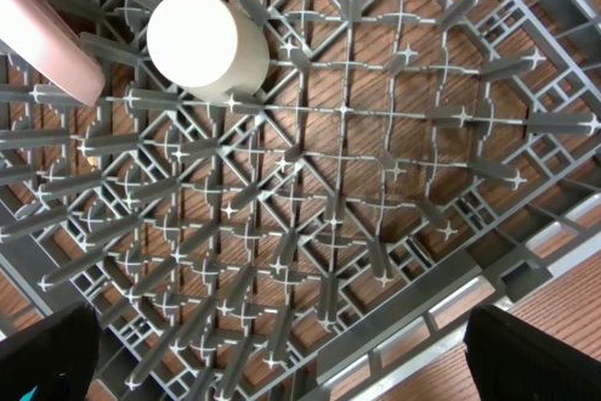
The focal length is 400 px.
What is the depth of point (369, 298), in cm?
35.9
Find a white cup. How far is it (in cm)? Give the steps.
Location: (208, 50)
Endpoints: (183, 87), (231, 8)
Size in the image = √((231 − 183)² + (87 − 8)²) = 92 px
Actual size ≈ 5.6 cm
Distance from the camera = focal length × actual size / size in the image = 400 × 5.6 / 92 = 24.3 cm
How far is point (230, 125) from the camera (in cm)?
35.0
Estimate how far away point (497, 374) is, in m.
0.08
